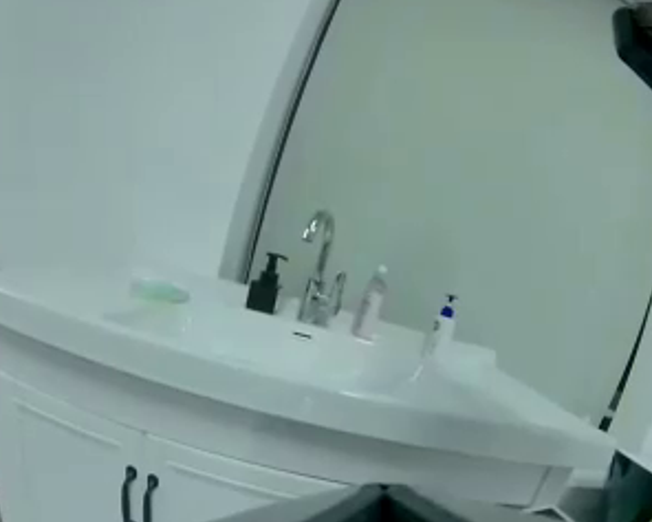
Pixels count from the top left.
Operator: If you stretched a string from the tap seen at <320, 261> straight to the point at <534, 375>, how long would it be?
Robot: Approximately 905 mm.
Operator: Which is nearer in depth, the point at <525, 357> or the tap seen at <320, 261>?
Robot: The tap seen at <320, 261> is closer to the camera.
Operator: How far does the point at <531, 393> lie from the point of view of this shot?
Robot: About 555 mm from the camera.
